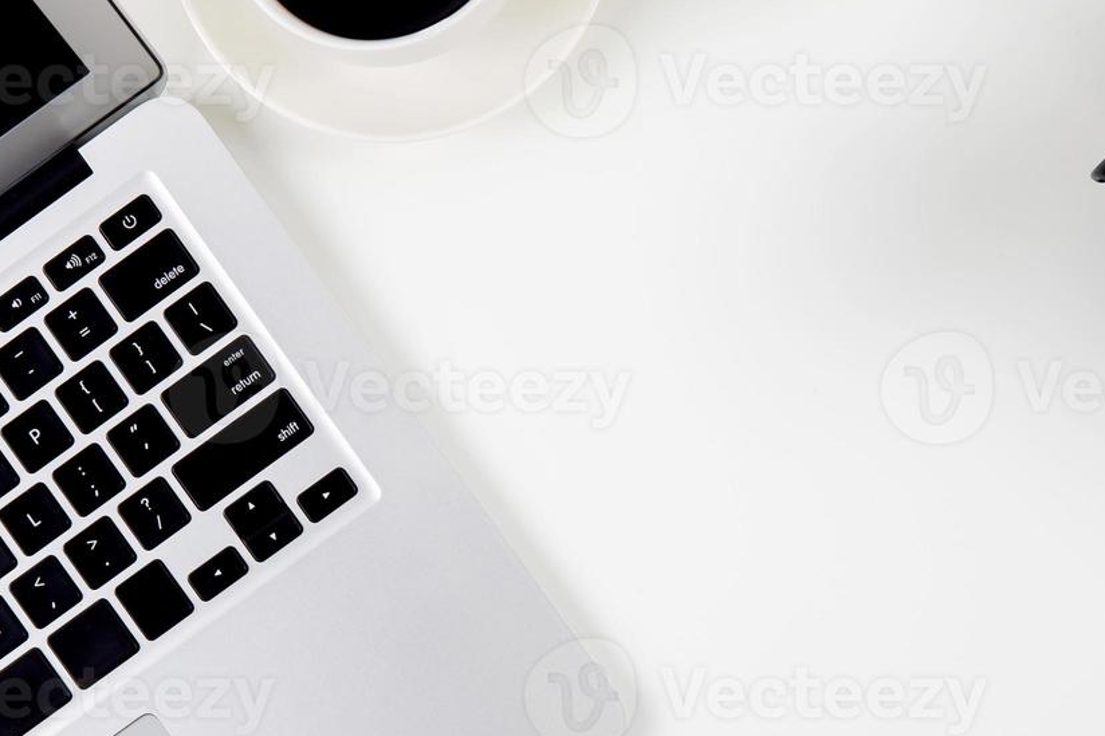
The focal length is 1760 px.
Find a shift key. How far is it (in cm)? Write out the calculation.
Location: (242, 449)
Edge pixels: (187, 491), (301, 408)
Span in pixels = sqrt((301 - 187)^2 + (491 - 408)^2) = 141 px
Real span ≈ 4.0 cm
Depth = focal length * real span / span in pixels = 1760 * 4.0 / 141 = 49.9 cm
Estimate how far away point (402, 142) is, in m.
0.532
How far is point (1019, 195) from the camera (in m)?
0.552
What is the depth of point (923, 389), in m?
0.550
